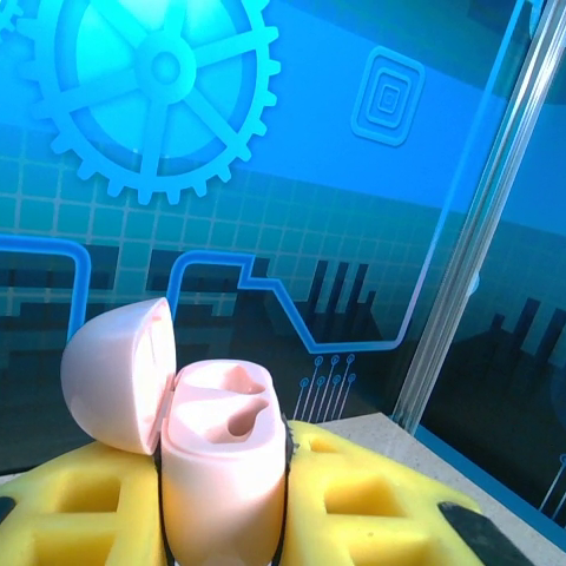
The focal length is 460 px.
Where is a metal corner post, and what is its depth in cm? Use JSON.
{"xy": [478, 224], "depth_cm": 79.2}
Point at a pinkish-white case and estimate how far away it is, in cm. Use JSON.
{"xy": [224, 478], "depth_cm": 6.5}
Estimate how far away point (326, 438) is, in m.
0.08
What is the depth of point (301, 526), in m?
0.06
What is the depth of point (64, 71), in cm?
44.0
